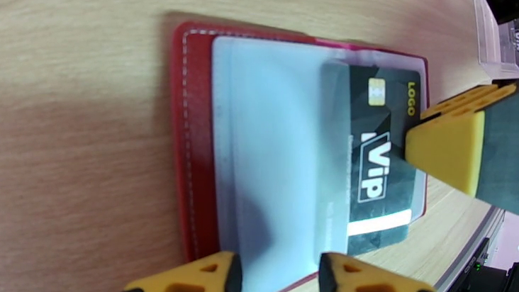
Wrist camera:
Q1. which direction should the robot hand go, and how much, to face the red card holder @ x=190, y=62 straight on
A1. Move the gripper 1.0 inches left and 2.4 inches up.

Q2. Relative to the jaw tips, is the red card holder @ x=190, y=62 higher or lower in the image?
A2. The red card holder @ x=190, y=62 is higher in the image.

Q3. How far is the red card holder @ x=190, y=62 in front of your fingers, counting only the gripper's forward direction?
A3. Looks like 0.9 inches.

